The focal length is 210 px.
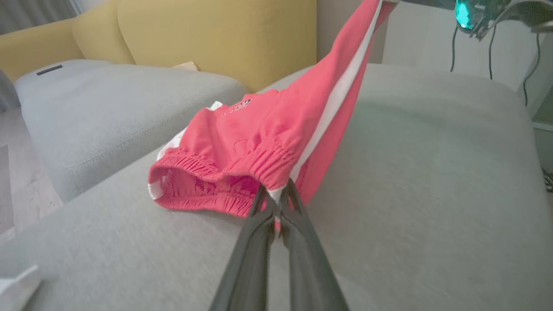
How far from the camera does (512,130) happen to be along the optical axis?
0.906 ft

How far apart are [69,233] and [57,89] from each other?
39.19 inches

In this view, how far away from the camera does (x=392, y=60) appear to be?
940mm

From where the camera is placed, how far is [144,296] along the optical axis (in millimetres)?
152

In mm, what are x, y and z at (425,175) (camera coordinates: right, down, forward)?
(158, 11, 220)

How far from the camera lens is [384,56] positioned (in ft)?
3.132

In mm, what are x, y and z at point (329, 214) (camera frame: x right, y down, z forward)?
(48, 45, 191)

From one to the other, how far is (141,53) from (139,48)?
26 millimetres

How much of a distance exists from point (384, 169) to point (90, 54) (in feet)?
8.240

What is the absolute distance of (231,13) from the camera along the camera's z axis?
0.638 m

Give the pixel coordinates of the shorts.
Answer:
(259,138)

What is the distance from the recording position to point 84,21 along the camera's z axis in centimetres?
148.3

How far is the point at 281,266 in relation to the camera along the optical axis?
15.1 cm

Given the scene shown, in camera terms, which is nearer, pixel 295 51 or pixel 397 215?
pixel 397 215

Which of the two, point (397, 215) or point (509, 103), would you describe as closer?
point (397, 215)

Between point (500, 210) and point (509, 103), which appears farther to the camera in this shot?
point (509, 103)

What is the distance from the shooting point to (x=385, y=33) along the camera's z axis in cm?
89.8

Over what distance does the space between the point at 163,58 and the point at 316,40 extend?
75.7 cm
